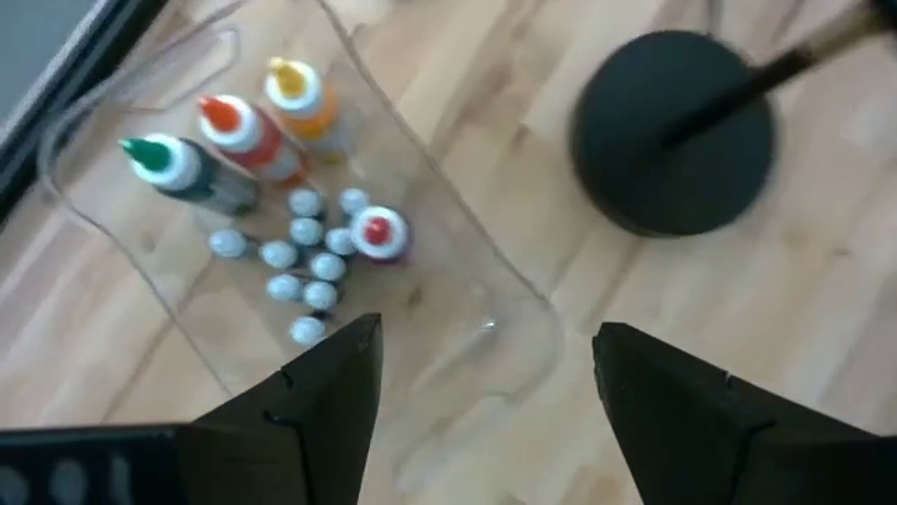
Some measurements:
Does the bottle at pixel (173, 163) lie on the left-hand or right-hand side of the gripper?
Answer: left
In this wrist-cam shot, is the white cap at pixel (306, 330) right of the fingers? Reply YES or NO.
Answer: NO
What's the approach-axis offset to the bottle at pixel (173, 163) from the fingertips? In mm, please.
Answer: 141 mm
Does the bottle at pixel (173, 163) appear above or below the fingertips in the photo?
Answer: above
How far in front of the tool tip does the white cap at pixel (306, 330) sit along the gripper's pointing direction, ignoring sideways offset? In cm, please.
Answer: 17.0 cm
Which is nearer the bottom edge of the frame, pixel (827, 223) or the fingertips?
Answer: the fingertips
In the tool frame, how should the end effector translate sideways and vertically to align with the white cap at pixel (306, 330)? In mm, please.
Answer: left: 108 mm, then down: 93 mm
